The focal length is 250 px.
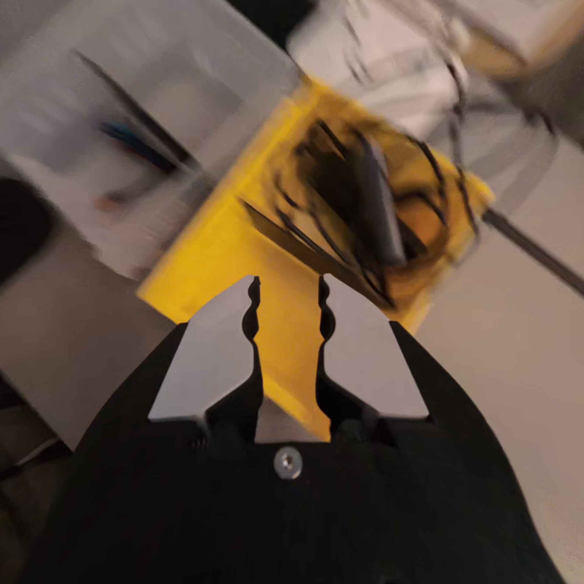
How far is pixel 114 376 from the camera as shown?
0.313 meters

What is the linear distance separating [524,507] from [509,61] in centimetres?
32.9

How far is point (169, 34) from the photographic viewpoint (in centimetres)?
32.7

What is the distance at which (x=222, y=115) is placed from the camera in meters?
0.360

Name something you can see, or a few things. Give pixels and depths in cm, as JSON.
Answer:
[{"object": "yellow tray", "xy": [240, 259], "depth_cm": 33.2}]

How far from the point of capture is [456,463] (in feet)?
0.176

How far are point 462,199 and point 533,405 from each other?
0.276 m

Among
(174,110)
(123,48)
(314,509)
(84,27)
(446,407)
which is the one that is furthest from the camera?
(174,110)

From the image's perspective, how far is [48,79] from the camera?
0.894ft

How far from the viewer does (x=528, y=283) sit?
1.073 ft

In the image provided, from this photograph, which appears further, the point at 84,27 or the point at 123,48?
the point at 123,48

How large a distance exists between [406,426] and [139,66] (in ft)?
1.597

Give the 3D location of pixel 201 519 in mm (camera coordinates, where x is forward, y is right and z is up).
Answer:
(43, -16, -40)

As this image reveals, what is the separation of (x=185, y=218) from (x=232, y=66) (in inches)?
8.51

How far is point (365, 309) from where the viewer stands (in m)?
0.102

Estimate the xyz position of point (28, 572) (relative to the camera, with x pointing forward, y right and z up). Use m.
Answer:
(0.041, -0.044, -0.046)

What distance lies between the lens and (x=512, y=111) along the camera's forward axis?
360mm

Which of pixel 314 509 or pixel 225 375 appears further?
pixel 225 375
